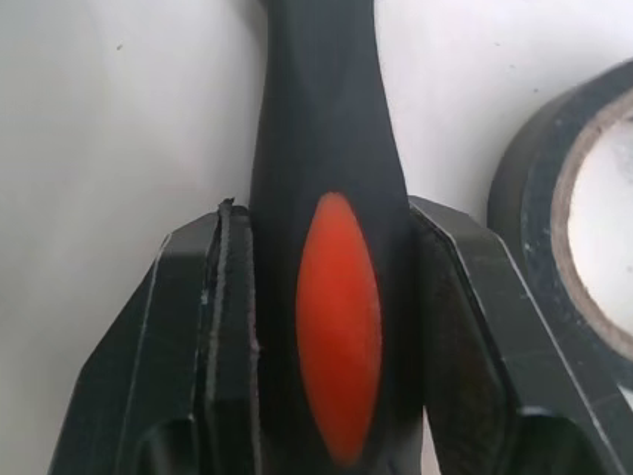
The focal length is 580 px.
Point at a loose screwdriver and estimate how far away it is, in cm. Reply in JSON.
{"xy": [326, 292], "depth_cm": 7.7}
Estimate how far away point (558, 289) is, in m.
0.085
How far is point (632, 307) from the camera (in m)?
0.098
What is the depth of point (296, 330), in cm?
7.8
